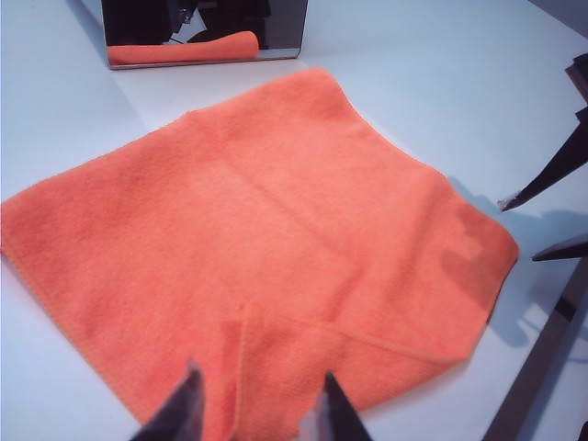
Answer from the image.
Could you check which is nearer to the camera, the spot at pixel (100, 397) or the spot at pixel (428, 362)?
the spot at pixel (100, 397)
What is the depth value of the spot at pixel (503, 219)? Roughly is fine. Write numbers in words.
thirty-nine centimetres
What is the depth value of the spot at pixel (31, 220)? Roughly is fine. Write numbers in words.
twenty-three centimetres
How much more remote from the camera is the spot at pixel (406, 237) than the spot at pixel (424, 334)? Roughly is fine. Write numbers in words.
five centimetres
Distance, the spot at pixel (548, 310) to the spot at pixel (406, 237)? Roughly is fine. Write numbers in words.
thirteen centimetres
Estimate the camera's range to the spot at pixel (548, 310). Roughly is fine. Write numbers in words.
thirty-three centimetres
